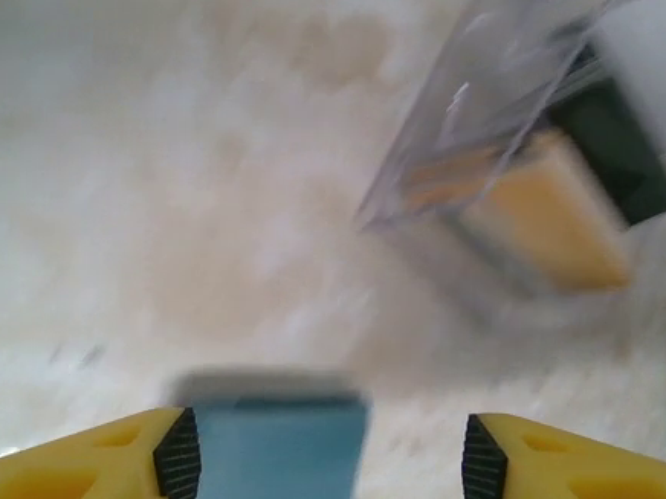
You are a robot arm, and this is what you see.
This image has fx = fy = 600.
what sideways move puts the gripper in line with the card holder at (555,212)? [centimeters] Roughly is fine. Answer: right 8 centimeters
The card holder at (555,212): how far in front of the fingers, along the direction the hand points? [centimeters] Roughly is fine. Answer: 12 centimeters
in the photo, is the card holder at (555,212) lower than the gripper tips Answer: no
